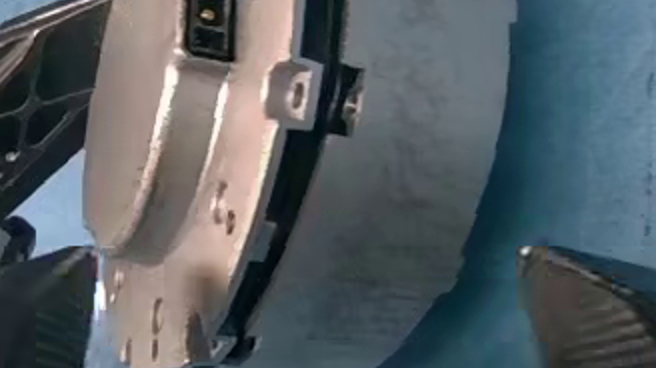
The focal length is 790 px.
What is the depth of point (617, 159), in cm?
11.2
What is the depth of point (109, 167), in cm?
13.3
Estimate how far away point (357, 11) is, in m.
0.105
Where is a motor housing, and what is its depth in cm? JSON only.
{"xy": [397, 101], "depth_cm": 10.7}
